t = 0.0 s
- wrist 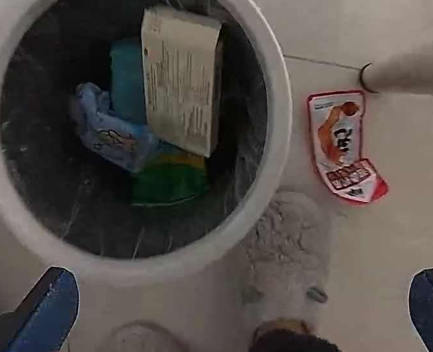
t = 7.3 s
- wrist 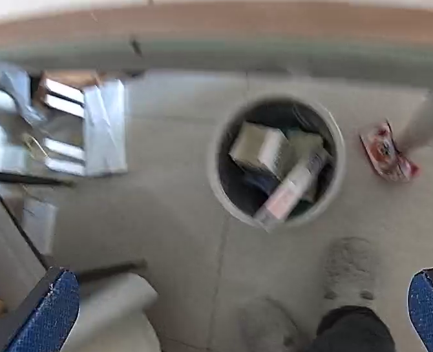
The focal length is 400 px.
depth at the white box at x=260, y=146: 30.4 in
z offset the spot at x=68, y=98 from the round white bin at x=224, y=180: 12.6 in
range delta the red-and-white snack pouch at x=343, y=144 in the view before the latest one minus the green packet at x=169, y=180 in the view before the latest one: 3.5 in
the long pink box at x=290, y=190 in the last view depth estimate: 27.8 in
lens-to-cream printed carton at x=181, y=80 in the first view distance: 14.0 in
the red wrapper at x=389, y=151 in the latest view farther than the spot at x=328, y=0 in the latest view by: 25.9 in
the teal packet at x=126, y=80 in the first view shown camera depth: 15.8 in
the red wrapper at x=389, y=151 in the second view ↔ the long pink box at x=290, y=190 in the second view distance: 13.6 in
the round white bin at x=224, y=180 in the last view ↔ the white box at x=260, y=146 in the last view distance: 3.9 in
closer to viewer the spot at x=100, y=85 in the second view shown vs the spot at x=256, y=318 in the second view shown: the spot at x=256, y=318 in the second view shown
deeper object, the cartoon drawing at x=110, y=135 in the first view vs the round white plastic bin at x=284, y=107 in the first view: the cartoon drawing
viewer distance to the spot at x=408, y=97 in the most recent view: 35.2 in
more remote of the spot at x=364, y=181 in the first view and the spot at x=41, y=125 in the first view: the spot at x=364, y=181 in the first view
